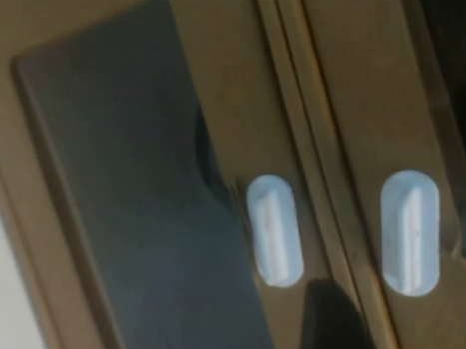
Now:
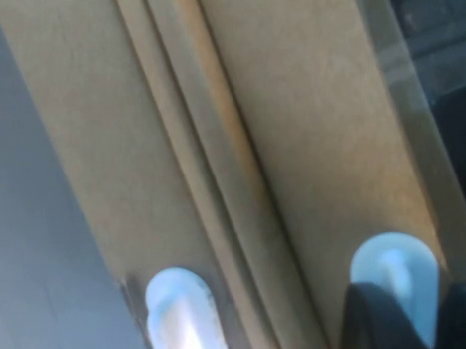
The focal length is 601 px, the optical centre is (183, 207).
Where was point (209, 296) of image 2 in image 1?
[291, 193]
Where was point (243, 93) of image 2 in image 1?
[330, 62]
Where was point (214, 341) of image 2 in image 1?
[293, 222]
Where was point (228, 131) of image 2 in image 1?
[318, 84]
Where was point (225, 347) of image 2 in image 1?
[299, 227]
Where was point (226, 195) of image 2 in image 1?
[311, 126]
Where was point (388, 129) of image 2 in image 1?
[418, 88]
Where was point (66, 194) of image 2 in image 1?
[200, 124]
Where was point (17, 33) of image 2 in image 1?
[183, 16]
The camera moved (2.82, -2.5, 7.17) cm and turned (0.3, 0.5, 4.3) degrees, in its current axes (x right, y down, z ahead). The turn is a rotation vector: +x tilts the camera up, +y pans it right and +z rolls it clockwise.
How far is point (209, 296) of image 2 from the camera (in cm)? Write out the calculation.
Match in image 1: (291, 193)
Lens distortion: small
Corrected for the turn = (291, 193) rotated by (-0.3, -0.5, -4.3) degrees = (284, 188)
Disparity in y = 188 − 296 = -108 px
Pixels from centre = 188 − 207 = -19 px
Depth = (focal length × move down − pixels from centre × move ahead) ÷ disparity = (601 × (-2.5) − (-19) × 7.17) ÷ (-108) = (-1502.5 − (-136.23)) ÷ (-108) = -1366.27 ÷ (-108) = 12.7 cm
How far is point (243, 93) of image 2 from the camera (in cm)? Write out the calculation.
Match in image 1: (330, 62)
Lens distortion: small
Corrected for the turn = (330, 62) rotated by (-0.3, -0.5, -4.3) degrees = (313, 55)
Disparity in x = 313 − 243 = 70 px
Pixels from centre = 313 − 183 = 130 px
Depth = (focal length × move right − pixels from centre × move ahead) ÷ disparity = (601 × 2.82 − 130 × 7.17) ÷ 70 = (1694.82 − 932.1) ÷ 70 = 762.72 ÷ 70 = 10.9 cm
